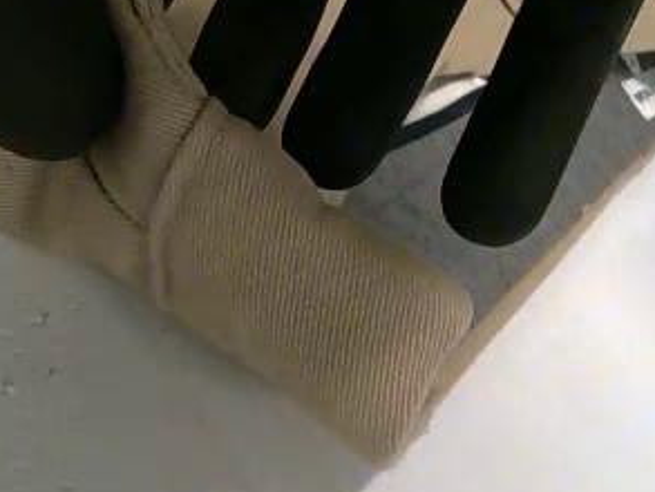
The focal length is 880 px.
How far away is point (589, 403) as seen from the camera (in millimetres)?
202

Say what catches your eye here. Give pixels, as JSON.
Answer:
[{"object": "waistband", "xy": [273, 267]}]

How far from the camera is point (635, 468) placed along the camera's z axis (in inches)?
7.80

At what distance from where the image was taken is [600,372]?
0.214 meters

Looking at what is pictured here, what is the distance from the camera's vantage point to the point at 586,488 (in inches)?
7.23
